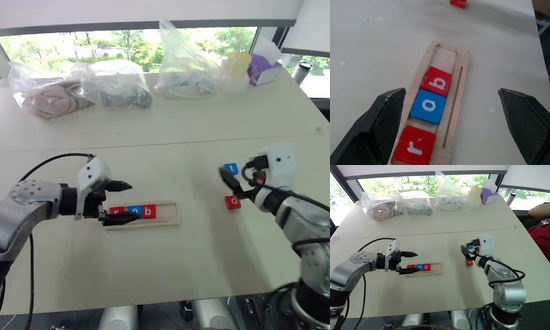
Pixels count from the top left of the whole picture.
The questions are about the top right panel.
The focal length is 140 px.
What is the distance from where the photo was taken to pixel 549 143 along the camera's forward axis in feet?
0.187

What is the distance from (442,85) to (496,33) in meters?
0.162

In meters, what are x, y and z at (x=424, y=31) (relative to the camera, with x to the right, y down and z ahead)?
(-0.024, -0.078, 0.207)

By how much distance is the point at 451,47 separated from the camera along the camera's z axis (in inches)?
7.77

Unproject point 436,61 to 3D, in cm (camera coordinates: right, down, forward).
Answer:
(-0.4, -2.9, 18.1)

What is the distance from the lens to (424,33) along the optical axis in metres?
0.205

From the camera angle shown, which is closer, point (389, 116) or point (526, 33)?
point (389, 116)

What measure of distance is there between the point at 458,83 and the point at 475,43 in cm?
8.7

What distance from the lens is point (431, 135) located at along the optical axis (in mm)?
128

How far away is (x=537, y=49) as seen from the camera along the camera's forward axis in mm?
253

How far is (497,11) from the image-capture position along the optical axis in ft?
0.931

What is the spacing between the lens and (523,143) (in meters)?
0.073

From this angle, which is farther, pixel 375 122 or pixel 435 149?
pixel 435 149

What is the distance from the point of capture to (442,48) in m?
0.194

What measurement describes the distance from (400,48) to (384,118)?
135mm

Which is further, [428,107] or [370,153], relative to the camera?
[428,107]

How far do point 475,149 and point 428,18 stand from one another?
20.3 cm
